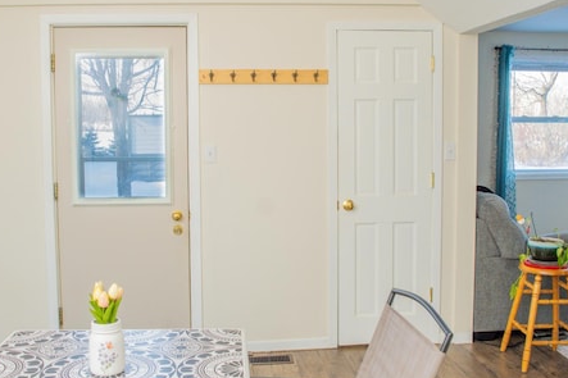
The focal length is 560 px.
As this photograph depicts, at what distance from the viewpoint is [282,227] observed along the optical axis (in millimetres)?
3550

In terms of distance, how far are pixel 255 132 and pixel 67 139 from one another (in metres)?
1.16

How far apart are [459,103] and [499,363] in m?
1.63

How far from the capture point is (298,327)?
11.9ft

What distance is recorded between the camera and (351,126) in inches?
139

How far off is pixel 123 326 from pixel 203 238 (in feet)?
2.43

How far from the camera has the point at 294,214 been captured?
355 cm

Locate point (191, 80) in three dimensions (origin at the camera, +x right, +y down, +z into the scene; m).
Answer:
(-0.57, -0.67, 3.39)

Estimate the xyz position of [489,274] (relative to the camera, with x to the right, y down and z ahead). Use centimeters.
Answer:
(136, 57, 376)

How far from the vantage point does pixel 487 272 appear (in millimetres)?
3757

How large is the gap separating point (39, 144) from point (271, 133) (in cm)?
142

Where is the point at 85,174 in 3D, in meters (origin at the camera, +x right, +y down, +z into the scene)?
(-1.23, -0.09, 3.42)

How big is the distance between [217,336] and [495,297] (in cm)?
238

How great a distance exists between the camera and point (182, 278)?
3.51 meters

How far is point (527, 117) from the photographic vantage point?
630 centimetres

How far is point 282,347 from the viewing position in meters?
3.61

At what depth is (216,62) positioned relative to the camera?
3407 mm

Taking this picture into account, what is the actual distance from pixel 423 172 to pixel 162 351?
2273 millimetres
